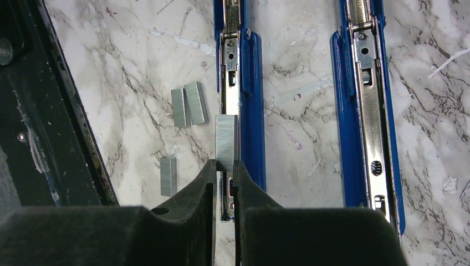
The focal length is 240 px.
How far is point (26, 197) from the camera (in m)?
0.295
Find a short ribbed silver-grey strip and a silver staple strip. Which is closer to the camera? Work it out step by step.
Short ribbed silver-grey strip: pixel (167, 162), depth ≈ 22.0 cm
Silver staple strip: pixel (225, 120), depth ≈ 14.7 cm
Comparison: 14.7 < 22.0
Closer to the camera: silver staple strip
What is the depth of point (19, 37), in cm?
26.9
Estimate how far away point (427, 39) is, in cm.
15.4
